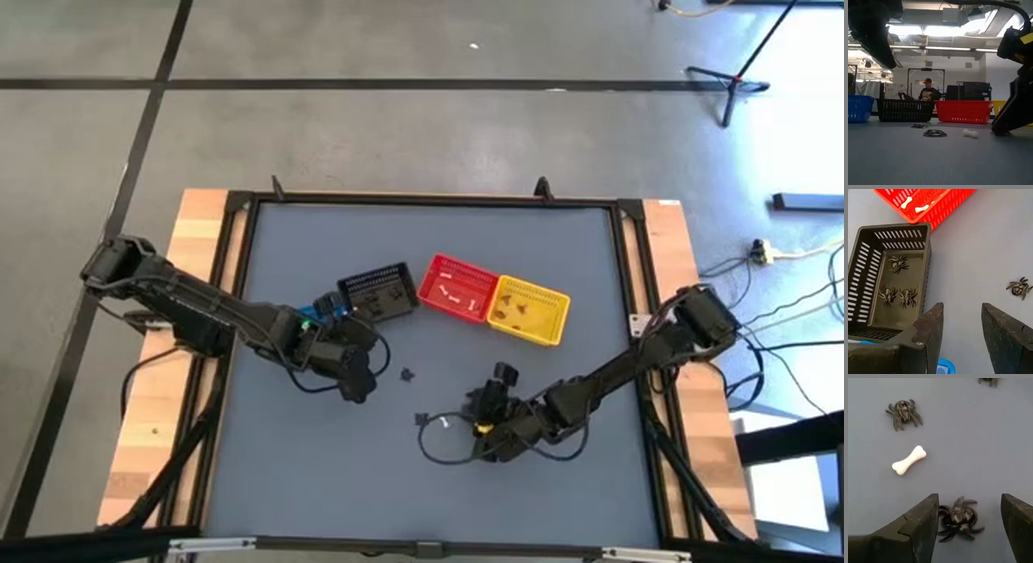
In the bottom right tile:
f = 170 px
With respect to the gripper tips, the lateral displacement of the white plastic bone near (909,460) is 4 cm to the left.
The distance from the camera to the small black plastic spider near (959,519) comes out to 11 cm.
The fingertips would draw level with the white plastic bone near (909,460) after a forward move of 2 cm.
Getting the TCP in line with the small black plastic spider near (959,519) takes 1 cm to the left and 1 cm down.
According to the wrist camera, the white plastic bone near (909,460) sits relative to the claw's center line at 2 cm up.
